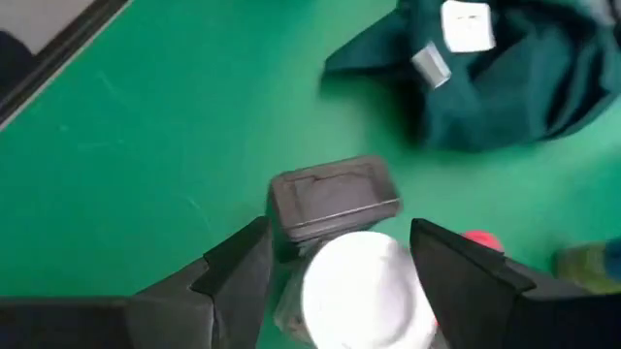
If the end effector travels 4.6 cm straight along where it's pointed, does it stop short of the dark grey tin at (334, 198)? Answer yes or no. no
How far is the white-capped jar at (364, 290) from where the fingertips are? The white-capped jar at (364, 290) lies roughly 21 mm from the fingertips.
